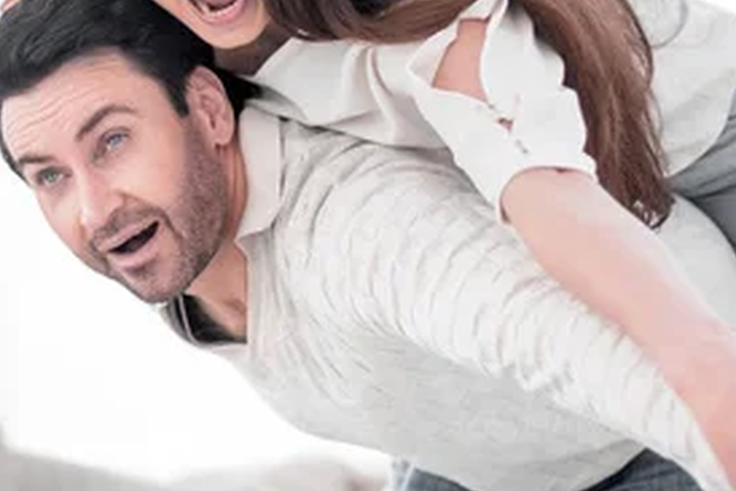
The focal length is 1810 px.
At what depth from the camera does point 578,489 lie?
1.92 m

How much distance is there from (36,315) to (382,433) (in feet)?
8.90

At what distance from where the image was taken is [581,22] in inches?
62.4

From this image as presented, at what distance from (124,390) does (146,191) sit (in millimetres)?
2818

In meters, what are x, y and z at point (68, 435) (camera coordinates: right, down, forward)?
(-0.73, 0.47, 4.41)

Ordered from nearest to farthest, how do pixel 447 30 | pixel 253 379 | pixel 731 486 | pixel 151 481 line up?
pixel 731 486, pixel 447 30, pixel 253 379, pixel 151 481

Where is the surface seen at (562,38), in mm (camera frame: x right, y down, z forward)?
(169, -180, 1572)

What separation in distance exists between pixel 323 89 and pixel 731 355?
2.04 feet

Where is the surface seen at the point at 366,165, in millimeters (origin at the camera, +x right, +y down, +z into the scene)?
(-1, -71, 1603)

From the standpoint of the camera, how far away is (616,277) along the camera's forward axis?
49.1 inches

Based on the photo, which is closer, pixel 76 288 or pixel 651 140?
pixel 651 140

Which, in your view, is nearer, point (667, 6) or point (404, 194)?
point (404, 194)

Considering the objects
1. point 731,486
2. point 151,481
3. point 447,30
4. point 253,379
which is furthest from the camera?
point 151,481

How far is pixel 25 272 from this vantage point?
433 cm

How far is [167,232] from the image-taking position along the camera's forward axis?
170 cm

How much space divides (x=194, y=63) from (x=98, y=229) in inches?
8.8

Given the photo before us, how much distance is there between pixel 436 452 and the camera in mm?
1810

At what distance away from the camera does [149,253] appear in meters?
1.70

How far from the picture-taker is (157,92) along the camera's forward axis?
5.77ft

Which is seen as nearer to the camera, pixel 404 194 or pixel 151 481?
pixel 404 194

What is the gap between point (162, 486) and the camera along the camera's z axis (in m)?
3.79

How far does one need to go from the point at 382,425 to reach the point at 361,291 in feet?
0.98

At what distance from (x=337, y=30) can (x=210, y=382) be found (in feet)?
9.73
